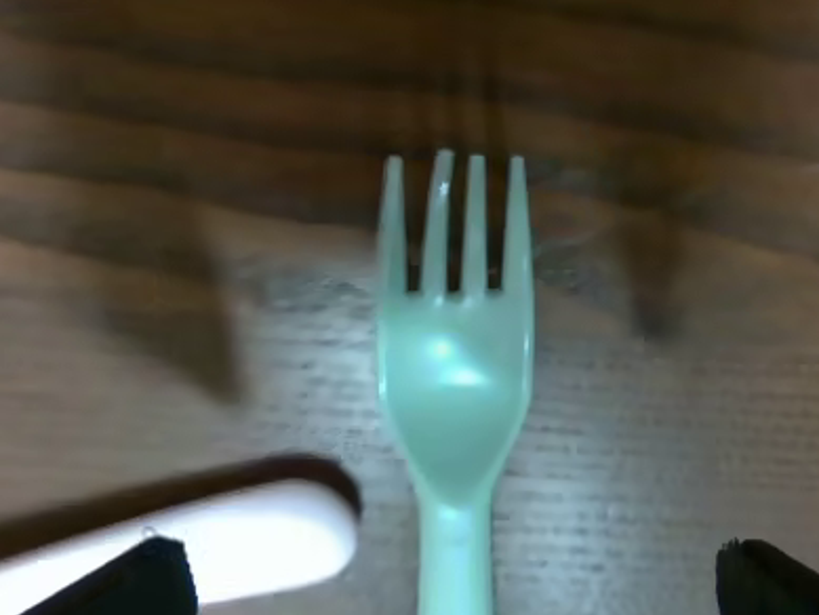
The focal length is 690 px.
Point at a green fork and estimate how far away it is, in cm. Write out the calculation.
Position in the image: (453, 405)
Opposite edges: (390, 429), (521, 429)
Span in the image = 521 − 390 = 131 px
Real span ≈ 2.2 cm
Distance = focal length × real span / span in the image = 690 × 2.2 / 131 = 11.6 cm
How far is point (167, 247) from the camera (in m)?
0.11
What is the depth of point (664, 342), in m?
0.12
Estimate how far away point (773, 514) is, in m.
0.13
